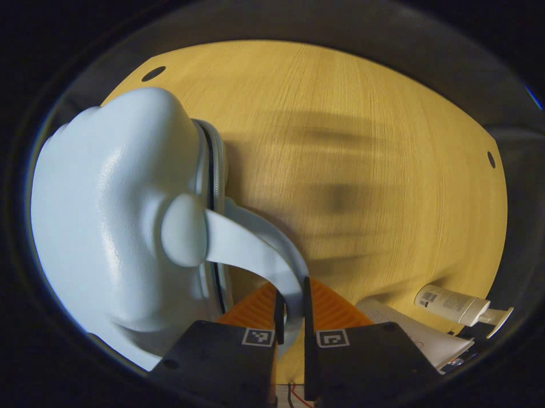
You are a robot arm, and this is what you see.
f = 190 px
Question: How far does the table at <366, 142> lie from the point of view of this shot (inches)?
Answer: about 7.7 inches

Question: Please report the distance between the lens and the spot at <227, 253>. I need it in inches.
Answer: about 3.5 inches

Question: How far are the spot at <331, 72> and the spot at <163, 238> from each other (inches)?
Answer: about 12.9 inches

